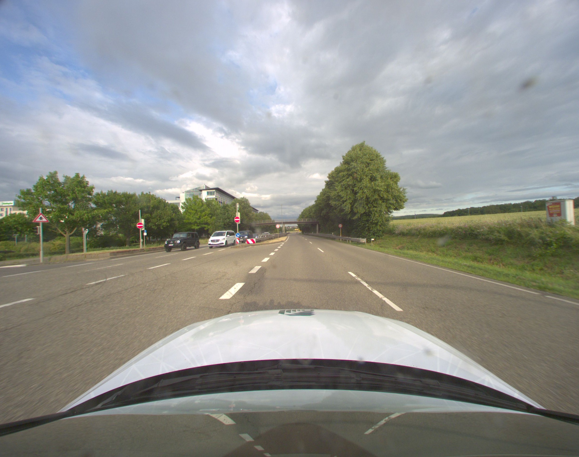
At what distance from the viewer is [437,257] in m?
11.7

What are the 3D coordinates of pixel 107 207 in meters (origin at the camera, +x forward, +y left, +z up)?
(30.59, 26.29, 2.73)

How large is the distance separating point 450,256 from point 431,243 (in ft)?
12.9

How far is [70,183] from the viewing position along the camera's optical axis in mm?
27768

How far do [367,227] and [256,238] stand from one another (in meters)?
13.8

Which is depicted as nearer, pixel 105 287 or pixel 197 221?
pixel 105 287

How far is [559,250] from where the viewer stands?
8633 mm

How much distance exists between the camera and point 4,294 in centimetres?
634

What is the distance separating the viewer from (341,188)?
27185mm

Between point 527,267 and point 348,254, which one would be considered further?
point 348,254

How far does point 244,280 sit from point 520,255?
479 inches

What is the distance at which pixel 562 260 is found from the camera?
27.0ft

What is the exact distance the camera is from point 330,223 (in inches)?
2394

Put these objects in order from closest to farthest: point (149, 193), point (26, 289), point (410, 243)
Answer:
point (26, 289) → point (410, 243) → point (149, 193)

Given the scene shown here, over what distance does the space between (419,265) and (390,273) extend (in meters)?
2.54

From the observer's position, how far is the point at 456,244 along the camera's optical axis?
13.9 metres

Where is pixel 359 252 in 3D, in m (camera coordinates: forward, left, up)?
(15.09, -4.59, -1.71)

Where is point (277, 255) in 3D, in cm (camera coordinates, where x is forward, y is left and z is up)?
(1363, 100, -175)

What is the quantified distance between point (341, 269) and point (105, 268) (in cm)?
1226

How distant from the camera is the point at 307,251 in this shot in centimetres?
1624

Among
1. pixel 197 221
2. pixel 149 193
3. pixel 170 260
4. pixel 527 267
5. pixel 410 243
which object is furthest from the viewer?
pixel 197 221

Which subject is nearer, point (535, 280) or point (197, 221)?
point (535, 280)

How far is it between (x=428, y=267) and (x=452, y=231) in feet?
28.7
